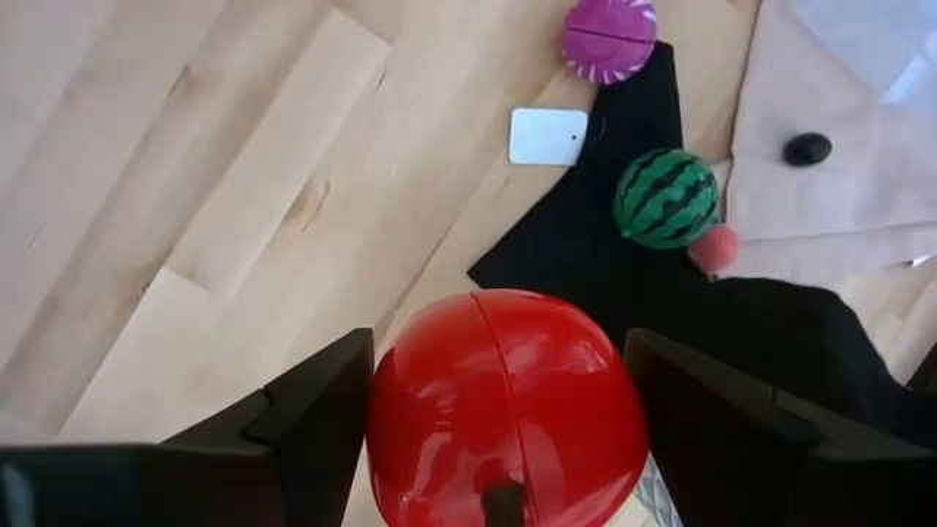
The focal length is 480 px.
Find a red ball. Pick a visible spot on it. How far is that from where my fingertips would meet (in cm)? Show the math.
Where the fingertips would meet: pixel (511, 349), depth ≈ 10.9 cm
Red ball: pixel (505, 407), depth ≈ 8.1 cm
Forward = object depth - fingertip depth = 8.1 - 10.9 = -2.8 cm
Right of the fingertips ≈ -0.4 cm
Down from the fingertips ≈ 0.5 cm
Straight-line distance = √(forward² + right² + down²) = √((-2.8)² + (-0.4)² + 0.5²) = 2.9 cm
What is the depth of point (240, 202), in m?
0.298
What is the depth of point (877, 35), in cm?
33.9
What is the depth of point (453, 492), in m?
0.082
